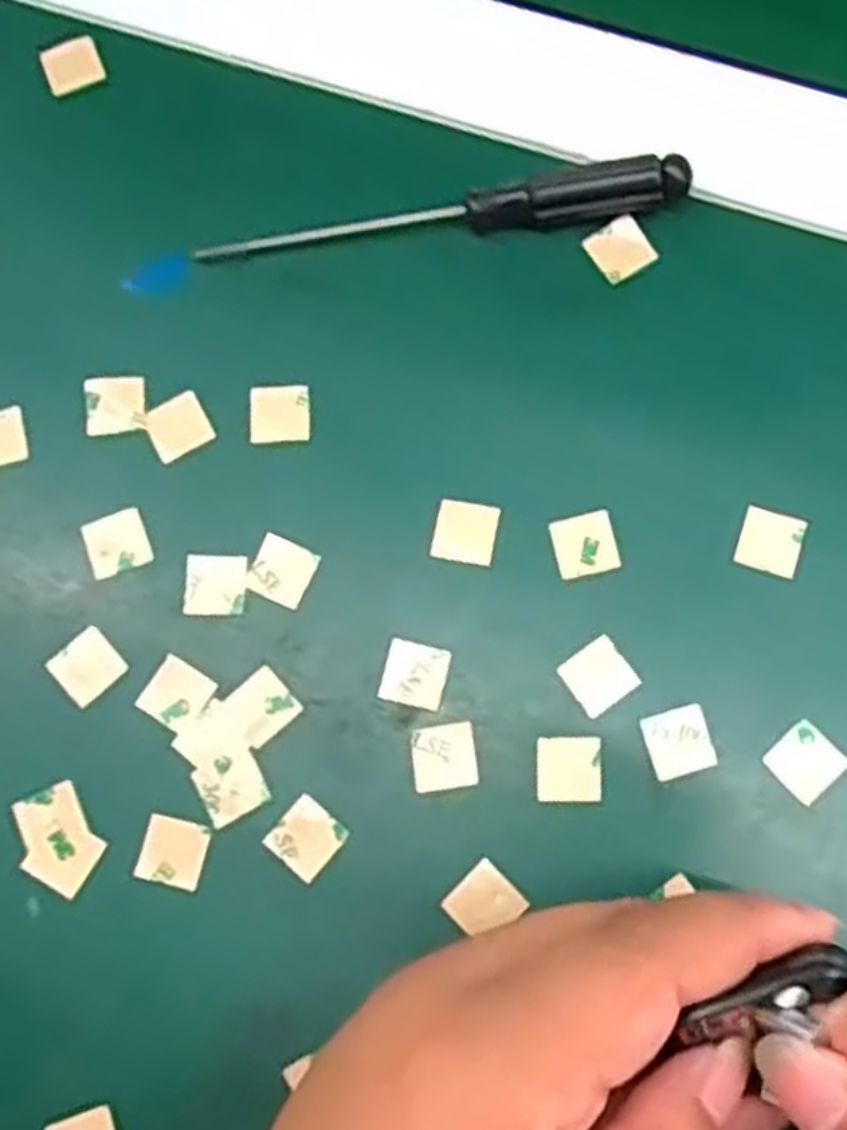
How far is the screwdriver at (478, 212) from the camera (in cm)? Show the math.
Edge pixels: (134, 270), (694, 175)
True size parallel to the image plane ≈ 15.2 cm
Apparent size = √((694 - 134)² + (270 - 175)²) = 568 px
Focal length ≈ 1080 px
Depth = focal length × true size / apparent size = 1080 × 15.2 / 568 = 28.9 cm
